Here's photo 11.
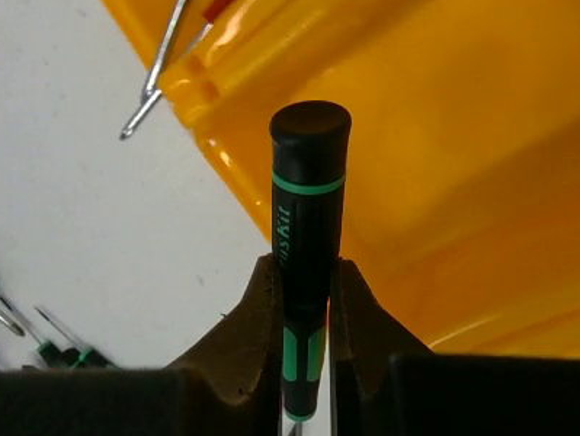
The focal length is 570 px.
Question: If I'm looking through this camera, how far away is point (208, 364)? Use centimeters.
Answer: 8.3 centimetres.

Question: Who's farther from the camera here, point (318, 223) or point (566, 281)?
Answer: Point (566, 281).

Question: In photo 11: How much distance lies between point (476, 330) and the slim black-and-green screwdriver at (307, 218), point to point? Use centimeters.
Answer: 8.3 centimetres.

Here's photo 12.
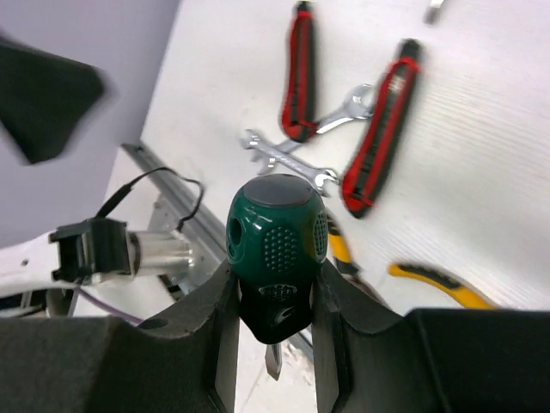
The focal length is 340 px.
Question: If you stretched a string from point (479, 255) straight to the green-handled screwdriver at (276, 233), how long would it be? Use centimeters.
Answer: 21.8 centimetres.

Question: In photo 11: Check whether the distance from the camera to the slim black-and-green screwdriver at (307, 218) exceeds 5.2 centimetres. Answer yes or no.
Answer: Yes.

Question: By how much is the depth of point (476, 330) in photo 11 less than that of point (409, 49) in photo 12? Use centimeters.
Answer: 11.0 centimetres.

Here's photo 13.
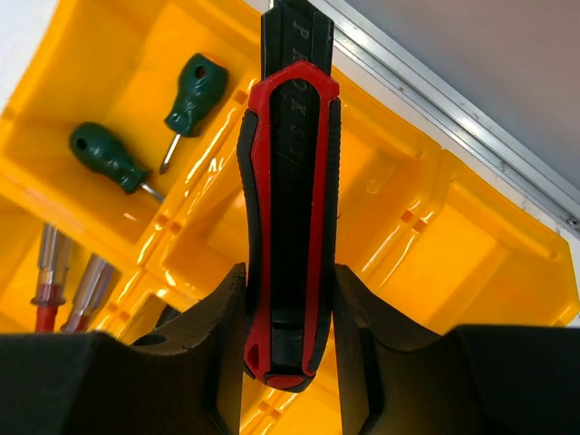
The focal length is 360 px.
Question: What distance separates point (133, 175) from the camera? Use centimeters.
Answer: 26.6 centimetres.

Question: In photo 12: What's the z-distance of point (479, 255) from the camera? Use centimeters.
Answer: 25.6 centimetres.

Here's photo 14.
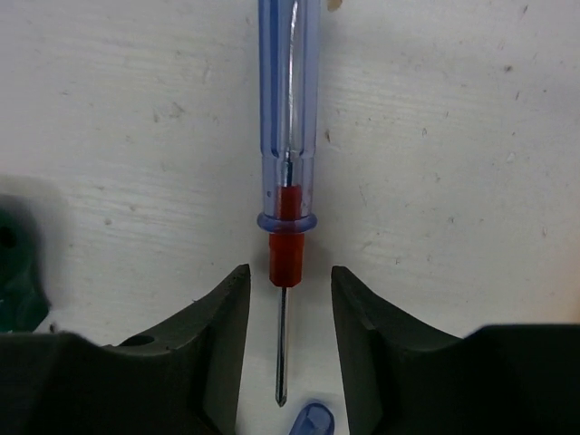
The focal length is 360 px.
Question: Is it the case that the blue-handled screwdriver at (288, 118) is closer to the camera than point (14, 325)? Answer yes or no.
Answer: Yes.

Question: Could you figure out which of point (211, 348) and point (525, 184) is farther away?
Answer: Point (525, 184).

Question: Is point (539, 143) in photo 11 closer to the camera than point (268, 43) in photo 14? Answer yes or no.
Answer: No.

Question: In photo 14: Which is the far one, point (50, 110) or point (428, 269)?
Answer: Point (428, 269).

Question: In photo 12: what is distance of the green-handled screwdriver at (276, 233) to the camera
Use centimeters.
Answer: 10.4 centimetres.

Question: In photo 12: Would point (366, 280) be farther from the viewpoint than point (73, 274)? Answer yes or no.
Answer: No.

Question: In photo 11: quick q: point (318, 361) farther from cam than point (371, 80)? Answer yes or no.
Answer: No.

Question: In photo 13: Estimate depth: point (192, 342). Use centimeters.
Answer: 7.3 centimetres.

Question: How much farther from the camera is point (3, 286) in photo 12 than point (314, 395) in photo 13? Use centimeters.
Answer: 14.9 centimetres.

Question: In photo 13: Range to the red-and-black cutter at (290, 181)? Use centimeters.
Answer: 11.5 centimetres.

